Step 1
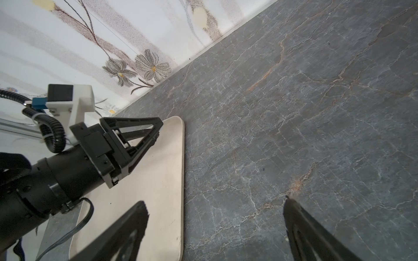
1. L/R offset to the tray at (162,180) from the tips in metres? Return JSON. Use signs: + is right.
{"right_m": -0.107}
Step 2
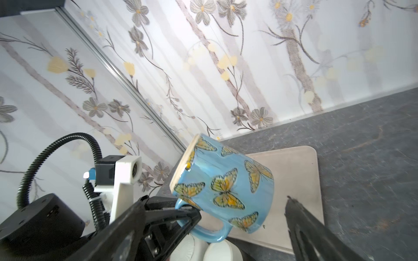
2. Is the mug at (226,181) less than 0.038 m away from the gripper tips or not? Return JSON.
{"answer": false}
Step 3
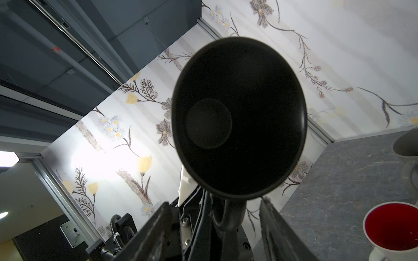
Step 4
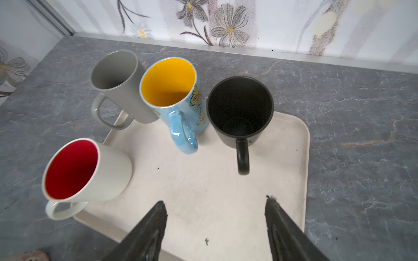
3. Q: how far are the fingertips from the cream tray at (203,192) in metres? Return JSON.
{"answer_m": 0.168}
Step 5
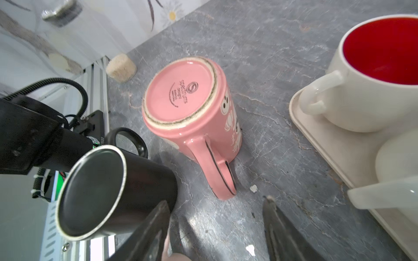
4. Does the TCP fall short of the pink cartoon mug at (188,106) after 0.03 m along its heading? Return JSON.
{"answer": true}
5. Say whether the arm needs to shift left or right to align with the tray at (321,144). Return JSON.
{"answer": "right"}
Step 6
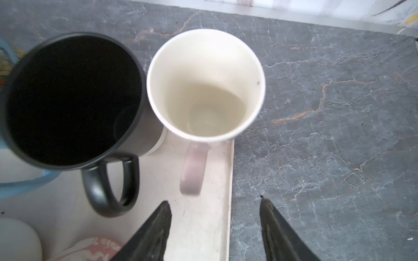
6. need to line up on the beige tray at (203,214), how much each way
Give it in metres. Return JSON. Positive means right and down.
{"right_m": -0.011, "down_m": 0.079}
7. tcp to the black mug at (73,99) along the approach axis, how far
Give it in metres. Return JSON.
{"answer_m": 0.061}
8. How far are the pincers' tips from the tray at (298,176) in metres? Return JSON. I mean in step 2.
{"answer_m": 0.390}
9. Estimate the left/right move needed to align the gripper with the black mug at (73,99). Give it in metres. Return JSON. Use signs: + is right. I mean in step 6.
{"right_m": -0.119}
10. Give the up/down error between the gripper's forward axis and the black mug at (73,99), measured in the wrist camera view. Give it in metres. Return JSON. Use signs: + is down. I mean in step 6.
{"down_m": -0.049}
